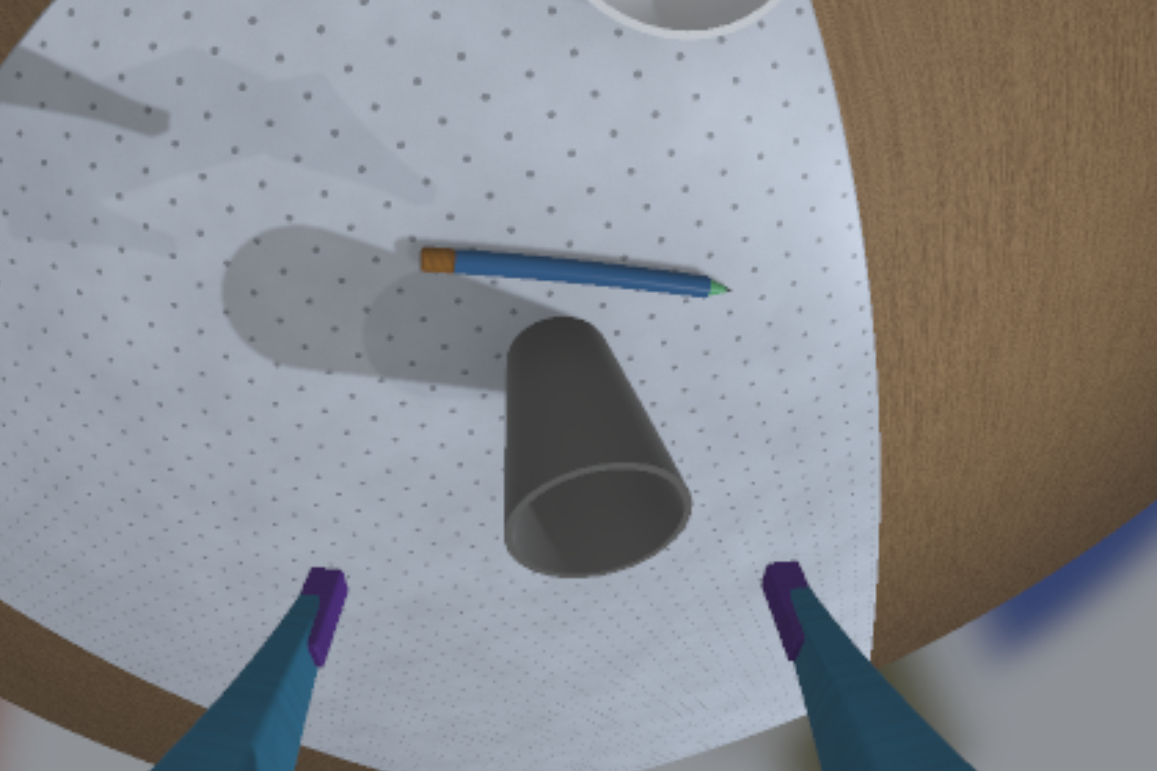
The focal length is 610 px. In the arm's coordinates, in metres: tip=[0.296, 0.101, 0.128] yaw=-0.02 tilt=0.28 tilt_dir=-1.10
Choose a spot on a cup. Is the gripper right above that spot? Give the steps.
Cup: at (574, 436)
Spot straight below the gripper: (502, 277)
Gap right in the picture ≈ 0.016 m
Gap up in the picture ≈ -0.020 m
Picture right, in the arm's axes = (cos(yaw), sin(yaw)) = (cos(-0.02), sin(-0.02)) = (1.000, -0.020)
Picture up, in the arm's axes = (-sin(yaw), cos(yaw)) = (0.020, 1.000)
Move = gap right × picture right + gap up × picture up = 0.016 × (1.000, -0.020) + (-0.020) × (0.020, 1.000) = (0.016, -0.020) m
New position = tip + move = (0.296, 0.101) + (0.016, -0.020) = (0.312, 0.081) m
Distance to move = √(0.016² + (-0.020)²) = 0.026 m
Lined up (within 0.02 m)? 0.026 ≥ 0.02, so no
